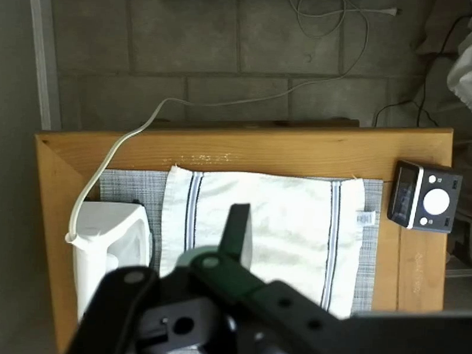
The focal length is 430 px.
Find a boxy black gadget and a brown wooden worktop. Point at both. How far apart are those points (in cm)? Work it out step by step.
Boxy black gadget: pixel (449, 179), depth ≈ 64.3 cm
Brown wooden worktop: pixel (273, 149), depth ≈ 67.4 cm
Offset in the image plane ≈ 26.8 cm
Depth offset = 67.4 - 64.3 = 3.1 cm
Distance = sqrt(offset in the image plane^2 + depth offset^2) = sqrt(26.8^2 + 3.1^2) = 27.0 cm
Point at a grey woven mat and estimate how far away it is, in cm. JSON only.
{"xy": [140, 184], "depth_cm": 66.8}
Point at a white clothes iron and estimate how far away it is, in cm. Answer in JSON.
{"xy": [113, 219], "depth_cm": 60.0}
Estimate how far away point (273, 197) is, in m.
0.68
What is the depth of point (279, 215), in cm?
68.9
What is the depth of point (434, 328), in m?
0.09
